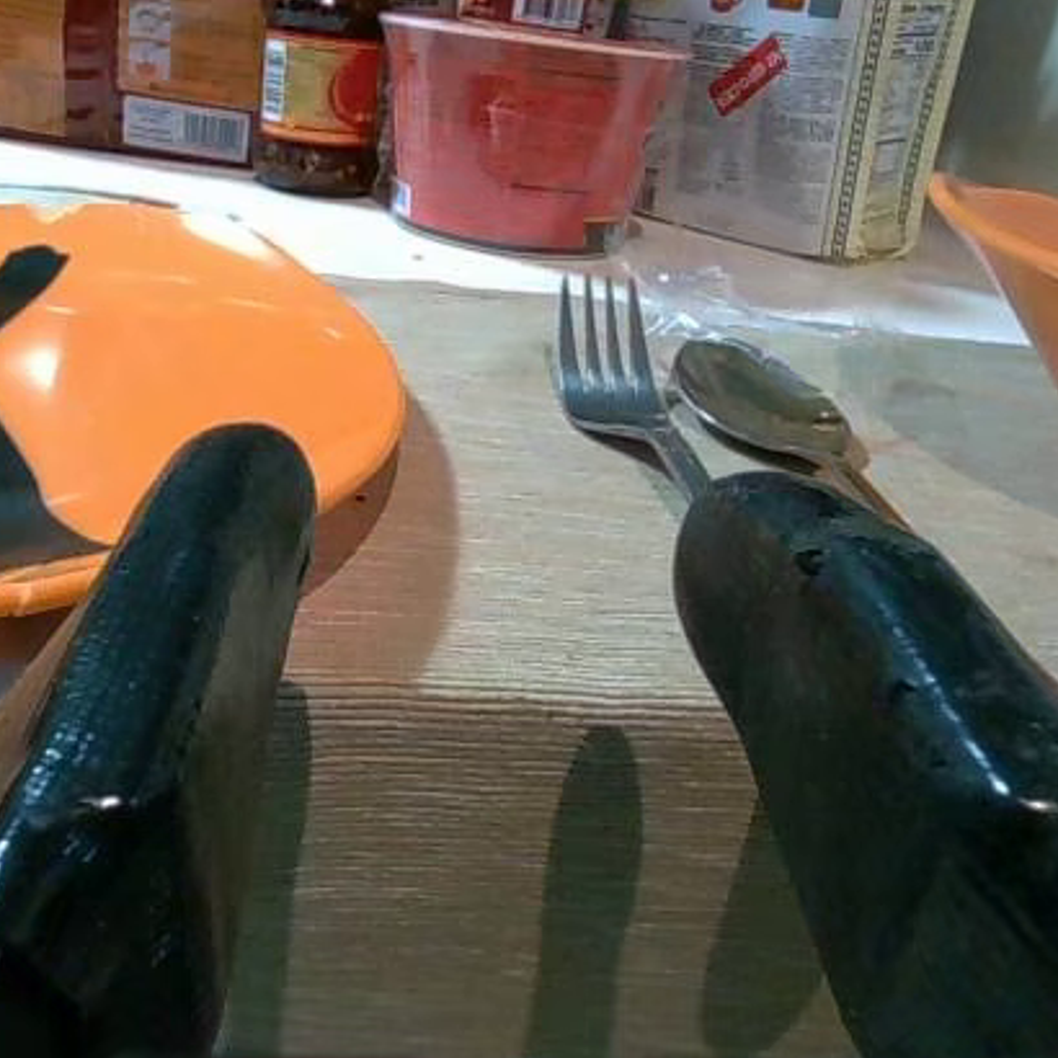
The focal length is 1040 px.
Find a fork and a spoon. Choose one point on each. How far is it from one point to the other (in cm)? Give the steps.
Fork: at (615, 401), depth ≈ 25.3 cm
Spoon: at (741, 388), depth ≈ 26.4 cm
Difference across the image ≈ 3.5 cm
Depth difference = 26.4 − 25.3 = 1.1 cm
Straight-line distance = √(difference across the image² + depth difference²) = √(3.5² + 1.1²) = 3.7 cm
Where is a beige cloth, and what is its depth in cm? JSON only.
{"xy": [517, 863], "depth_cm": 16.3}
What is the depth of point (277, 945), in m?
0.17
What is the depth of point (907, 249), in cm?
52.3
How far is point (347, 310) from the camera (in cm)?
25.9
